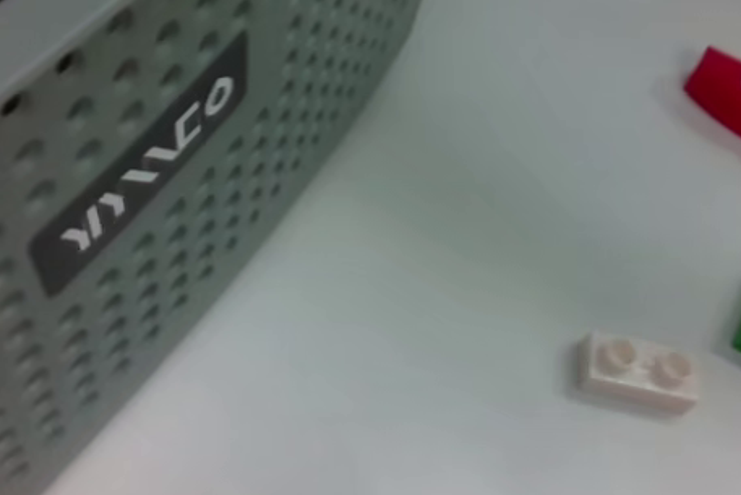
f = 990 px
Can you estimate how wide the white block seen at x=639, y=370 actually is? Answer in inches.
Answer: 0.7 inches
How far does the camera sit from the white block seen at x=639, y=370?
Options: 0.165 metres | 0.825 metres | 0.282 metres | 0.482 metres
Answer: 0.282 metres
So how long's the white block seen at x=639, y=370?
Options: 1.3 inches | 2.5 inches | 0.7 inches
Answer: 1.3 inches
